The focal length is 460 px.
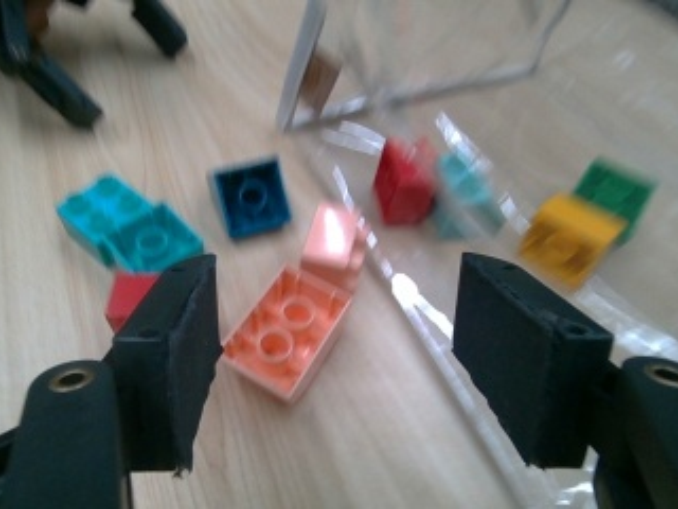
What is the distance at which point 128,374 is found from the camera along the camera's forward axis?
66 millimetres

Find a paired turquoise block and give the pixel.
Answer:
(126,225)

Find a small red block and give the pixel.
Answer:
[126,297]

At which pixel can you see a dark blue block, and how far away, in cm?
(248, 196), 22.0 cm

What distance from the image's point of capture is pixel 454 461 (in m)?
0.173

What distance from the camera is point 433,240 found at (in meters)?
0.238

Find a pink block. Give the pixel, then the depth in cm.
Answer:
(333, 238), 19.0 cm

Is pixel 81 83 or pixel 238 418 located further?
pixel 81 83

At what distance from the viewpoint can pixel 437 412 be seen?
0.604ft

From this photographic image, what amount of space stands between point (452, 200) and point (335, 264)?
7.2cm

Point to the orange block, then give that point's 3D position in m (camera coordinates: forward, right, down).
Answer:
(289, 327), at (0.173, -0.019, 0.028)

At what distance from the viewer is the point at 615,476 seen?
2.70 inches

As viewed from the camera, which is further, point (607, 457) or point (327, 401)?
point (327, 401)

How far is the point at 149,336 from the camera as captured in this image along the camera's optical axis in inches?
2.67

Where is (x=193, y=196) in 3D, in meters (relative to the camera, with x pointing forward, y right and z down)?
(0.237, -0.077, -0.031)

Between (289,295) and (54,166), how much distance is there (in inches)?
6.27

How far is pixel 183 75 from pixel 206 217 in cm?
13.3

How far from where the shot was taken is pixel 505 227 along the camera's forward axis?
25.0 cm

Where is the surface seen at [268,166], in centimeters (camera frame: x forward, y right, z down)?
(21.7, -3.4, -4.2)

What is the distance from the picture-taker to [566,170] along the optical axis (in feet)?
0.933

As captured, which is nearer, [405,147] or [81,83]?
[405,147]

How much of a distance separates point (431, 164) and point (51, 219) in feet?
0.616
